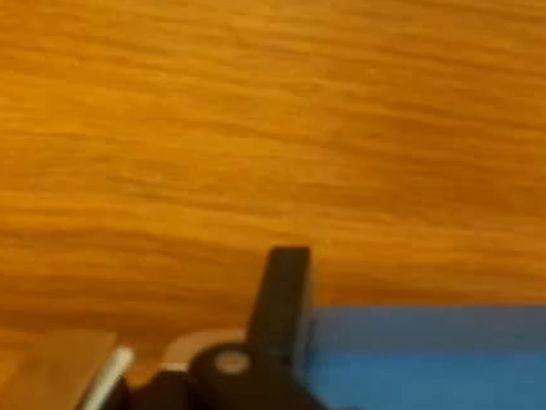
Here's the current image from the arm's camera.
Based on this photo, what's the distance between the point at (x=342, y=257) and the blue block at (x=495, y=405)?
8.1 cm
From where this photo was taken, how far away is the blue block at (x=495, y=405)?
14.0 cm
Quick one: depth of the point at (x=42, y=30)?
21.4 cm
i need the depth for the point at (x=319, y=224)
21.6 cm
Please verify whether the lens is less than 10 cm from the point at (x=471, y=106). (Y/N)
N
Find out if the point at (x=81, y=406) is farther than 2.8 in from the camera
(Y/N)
Y
